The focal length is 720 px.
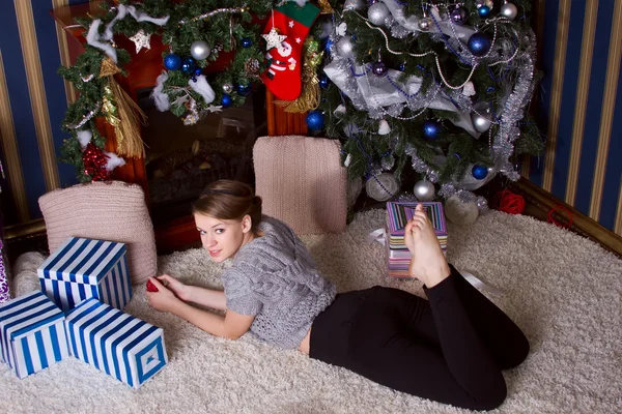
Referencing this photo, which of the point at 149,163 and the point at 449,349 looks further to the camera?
the point at 149,163

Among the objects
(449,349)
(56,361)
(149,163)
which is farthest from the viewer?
(149,163)

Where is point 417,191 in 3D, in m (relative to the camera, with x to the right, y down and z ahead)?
(0.48, -0.07, 3.26)

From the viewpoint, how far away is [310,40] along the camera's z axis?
2980 millimetres

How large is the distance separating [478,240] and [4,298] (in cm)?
196

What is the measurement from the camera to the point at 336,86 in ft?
10.1

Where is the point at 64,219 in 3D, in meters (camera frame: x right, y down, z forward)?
(-0.97, 0.05, 2.85)

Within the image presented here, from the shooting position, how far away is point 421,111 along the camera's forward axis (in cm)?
300

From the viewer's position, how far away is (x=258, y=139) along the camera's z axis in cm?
318

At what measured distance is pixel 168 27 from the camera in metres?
2.65

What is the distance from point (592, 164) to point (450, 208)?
638mm

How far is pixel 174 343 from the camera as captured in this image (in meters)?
2.54

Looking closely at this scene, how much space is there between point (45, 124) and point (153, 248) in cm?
70

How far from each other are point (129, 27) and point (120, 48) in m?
0.10

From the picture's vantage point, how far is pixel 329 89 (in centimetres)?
310

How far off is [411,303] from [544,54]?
1557mm

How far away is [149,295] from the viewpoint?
2725mm

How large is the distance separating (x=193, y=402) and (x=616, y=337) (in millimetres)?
1473

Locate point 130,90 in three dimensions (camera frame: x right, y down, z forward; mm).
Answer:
(-695, -448, 2773)

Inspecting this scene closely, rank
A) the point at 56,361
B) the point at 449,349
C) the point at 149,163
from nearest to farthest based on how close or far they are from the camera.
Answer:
the point at 449,349, the point at 56,361, the point at 149,163

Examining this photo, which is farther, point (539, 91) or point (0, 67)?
point (539, 91)

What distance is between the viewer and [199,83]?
279 centimetres

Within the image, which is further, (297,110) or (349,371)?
(297,110)
